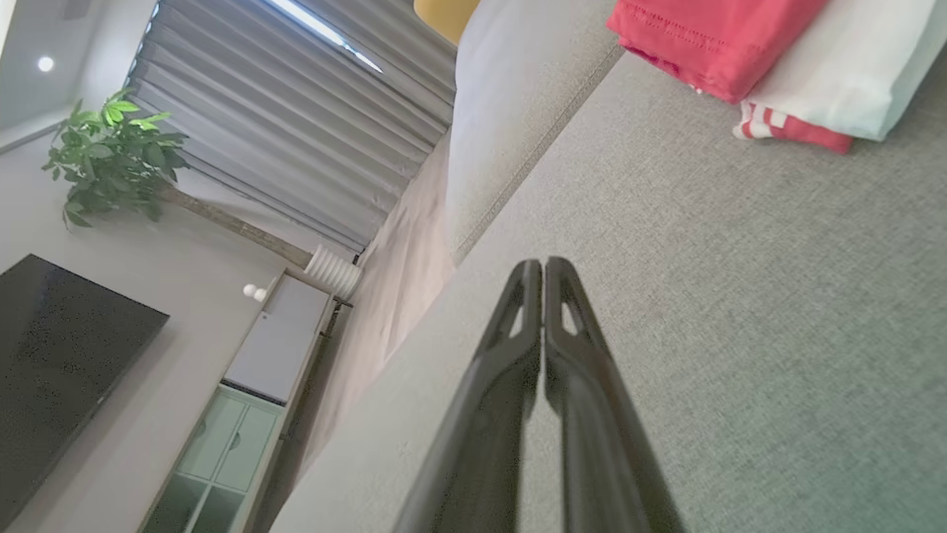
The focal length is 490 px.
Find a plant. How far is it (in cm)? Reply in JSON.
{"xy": [109, 157], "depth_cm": 276.5}
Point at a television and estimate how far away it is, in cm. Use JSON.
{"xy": [16, 394], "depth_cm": 188.2}
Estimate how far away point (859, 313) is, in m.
0.14
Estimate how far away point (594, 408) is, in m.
0.07
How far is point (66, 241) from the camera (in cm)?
260.7
